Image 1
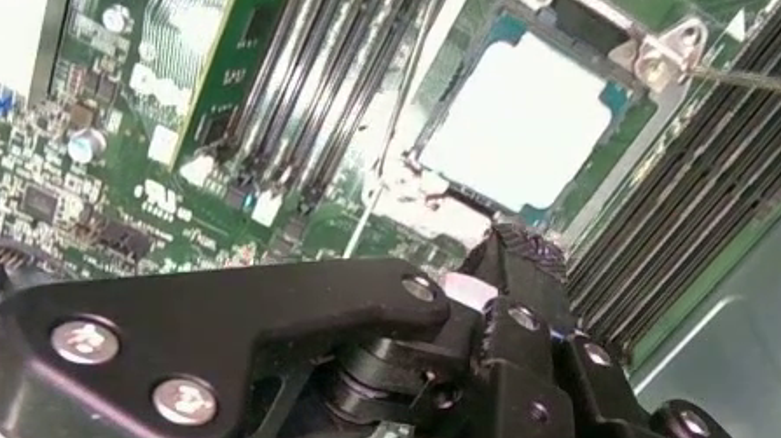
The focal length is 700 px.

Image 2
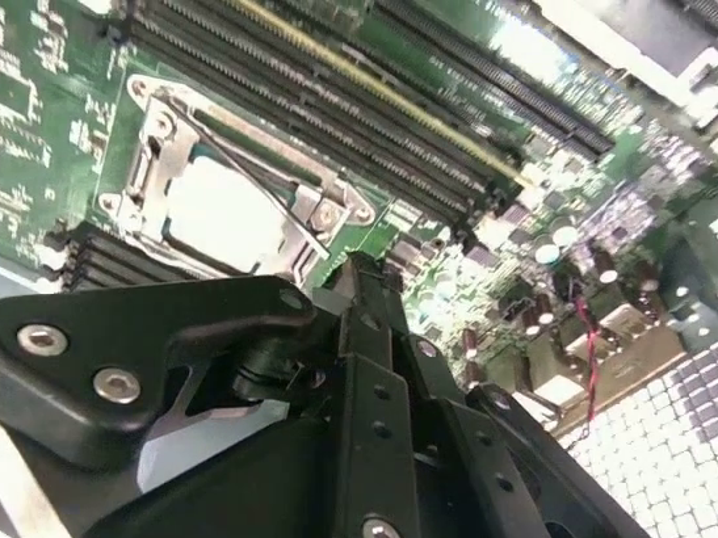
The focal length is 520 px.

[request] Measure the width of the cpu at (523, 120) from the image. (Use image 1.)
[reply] I'd put it at 0.044 metres.
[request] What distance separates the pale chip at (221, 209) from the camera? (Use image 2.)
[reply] Looks like 0.206 metres.
